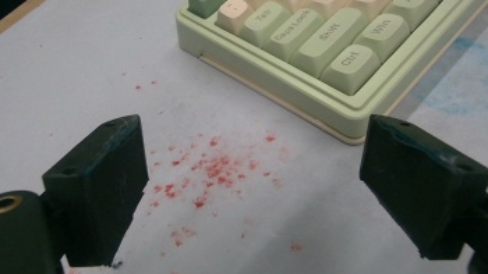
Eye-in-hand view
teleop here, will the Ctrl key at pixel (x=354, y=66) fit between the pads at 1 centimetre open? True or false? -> false
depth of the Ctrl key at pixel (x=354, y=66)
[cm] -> 13.3 centimetres
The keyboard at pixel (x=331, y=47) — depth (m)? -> 0.142 metres
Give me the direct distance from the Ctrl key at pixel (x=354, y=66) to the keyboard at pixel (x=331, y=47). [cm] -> 1.6 centimetres
